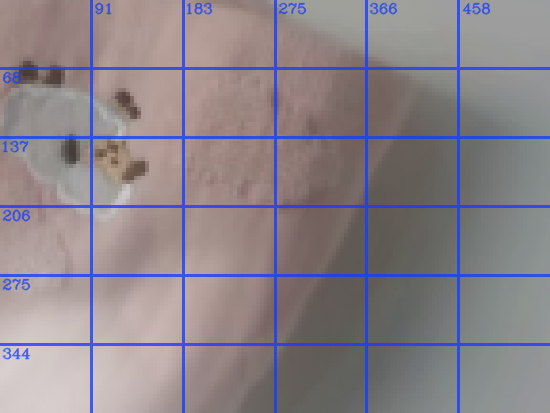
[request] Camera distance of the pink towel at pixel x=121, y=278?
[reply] Its depth is about 23.8 centimetres.
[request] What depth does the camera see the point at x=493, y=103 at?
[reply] Somewhere near 27.3 centimetres.
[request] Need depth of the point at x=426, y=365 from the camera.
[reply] I'd say 27.2 centimetres.
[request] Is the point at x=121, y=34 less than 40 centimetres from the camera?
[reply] Yes.
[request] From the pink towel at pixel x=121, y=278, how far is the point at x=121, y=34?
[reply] approx 6.0 centimetres
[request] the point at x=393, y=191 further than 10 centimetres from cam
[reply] Yes.
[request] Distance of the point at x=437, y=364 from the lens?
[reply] It's roughly 27.1 centimetres from the lens.
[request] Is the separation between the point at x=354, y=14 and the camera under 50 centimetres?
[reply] Yes.
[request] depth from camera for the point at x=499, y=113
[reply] Around 27.3 centimetres.
